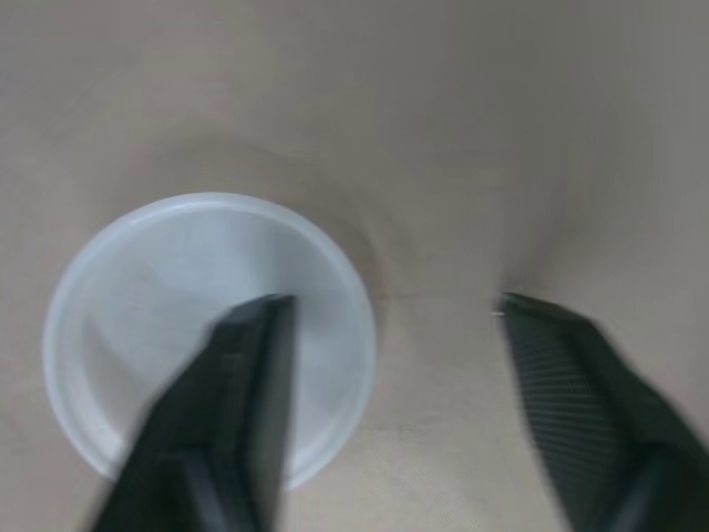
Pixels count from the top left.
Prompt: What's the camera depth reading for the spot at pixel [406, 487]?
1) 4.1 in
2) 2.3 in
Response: 1

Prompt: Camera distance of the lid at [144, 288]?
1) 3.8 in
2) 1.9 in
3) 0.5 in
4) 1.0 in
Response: 1

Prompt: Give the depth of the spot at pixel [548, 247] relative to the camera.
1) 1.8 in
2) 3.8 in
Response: 2

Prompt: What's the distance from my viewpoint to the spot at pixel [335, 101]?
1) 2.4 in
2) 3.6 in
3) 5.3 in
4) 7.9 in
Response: 2

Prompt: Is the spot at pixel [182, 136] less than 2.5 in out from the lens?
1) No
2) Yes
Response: 1

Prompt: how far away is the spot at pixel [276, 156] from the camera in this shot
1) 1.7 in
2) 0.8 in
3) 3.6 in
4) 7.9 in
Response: 3

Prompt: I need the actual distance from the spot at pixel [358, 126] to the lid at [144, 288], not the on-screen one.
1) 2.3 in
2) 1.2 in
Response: 1

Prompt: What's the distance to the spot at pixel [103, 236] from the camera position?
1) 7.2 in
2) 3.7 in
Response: 2

